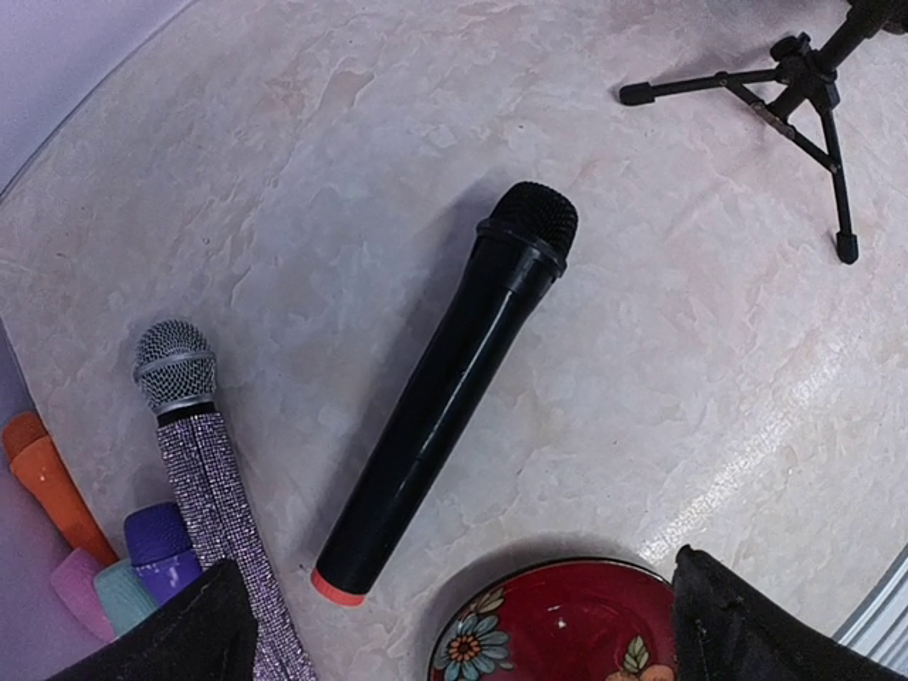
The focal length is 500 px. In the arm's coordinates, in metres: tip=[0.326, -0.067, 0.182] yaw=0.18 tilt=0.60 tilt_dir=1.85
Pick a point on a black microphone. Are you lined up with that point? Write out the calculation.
Black microphone: at (525, 241)
Spot straight below the gripper: (482, 478)
Gap right in the image ≈ 0.024 m
Gap up in the image ≈ 0.115 m
Image right, in the arm's axes = (cos(yaw), sin(yaw)) = (cos(0.18), sin(0.18)) = (0.984, 0.179)
Image up, in the arm's axes = (-sin(yaw), cos(yaw)) = (-0.179, 0.984)
Move = gap right * image right + gap up * image up = 0.024 * (0.984, 0.179) + 0.115 * (-0.179, 0.984) = (0.003, 0.117) m
Goal = tip + move = (0.326, -0.067) + (0.003, 0.117) = (0.329, 0.050) m
Length of the move = sqrt(0.003^2 + 0.117^2) = 0.117 m
Lined up (within 0.02 m)? 0.117 >= 0.02, so no
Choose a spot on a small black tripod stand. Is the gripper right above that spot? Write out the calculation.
Small black tripod stand: at (805, 70)
Spot straight below the gripper: (482, 478)
Gap right in the image ≈ 0.199 m
Gap up in the image ≈ 0.219 m
Image right, in the arm's axes = (cos(yaw), sin(yaw)) = (cos(0.18), sin(0.18)) = (0.984, 0.179)
Image up, in the arm's axes = (-sin(yaw), cos(yaw)) = (-0.179, 0.984)
Move = gap right * image right + gap up * image up = 0.199 * (0.984, 0.179) + 0.219 * (-0.179, 0.984) = (0.157, 0.251) m
Goal = tip + move = (0.326, -0.067) + (0.157, 0.251) = (0.483, 0.184) m
Length of the move = sqrt(0.157^2 + 0.251^2) = 0.296 m
Lined up (within 0.02 m)? 0.296 >= 0.02, so no
